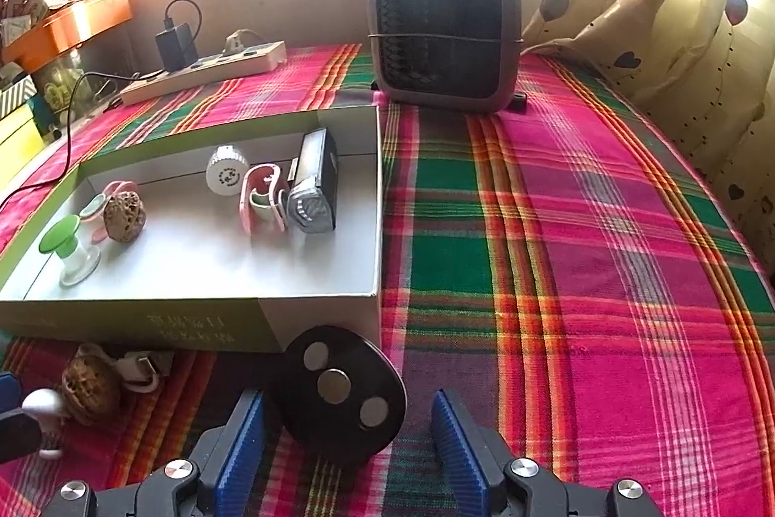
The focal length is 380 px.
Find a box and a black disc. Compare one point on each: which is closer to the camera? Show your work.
Box: at (192, 283), depth ≈ 17.6 cm
Black disc: at (341, 399), depth ≈ 10.9 cm
Compare the depths: 10.9 < 17.6
Answer: black disc
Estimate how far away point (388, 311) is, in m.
0.154
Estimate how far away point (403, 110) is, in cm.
27.3
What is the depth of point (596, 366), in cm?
12.5
